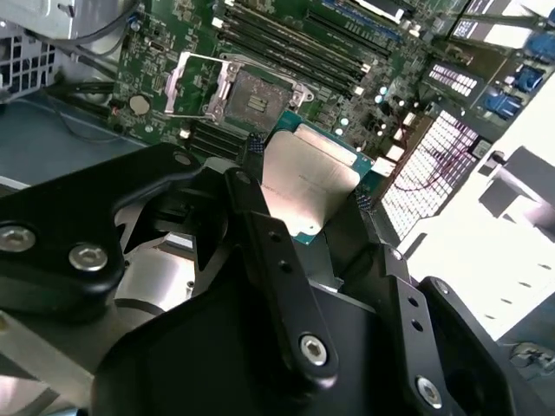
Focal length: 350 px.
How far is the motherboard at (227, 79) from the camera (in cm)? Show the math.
True size ≈ 31.0 cm
Opposite edges: (117, 79), (420, 79)
Apparent size = 420 - 117 = 303 px
Depth = focal length × true size / apparent size = 350 × 31.0 / 303 = 35.8 cm
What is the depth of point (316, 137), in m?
0.138
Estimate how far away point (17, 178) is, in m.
0.247
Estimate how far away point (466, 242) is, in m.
0.480
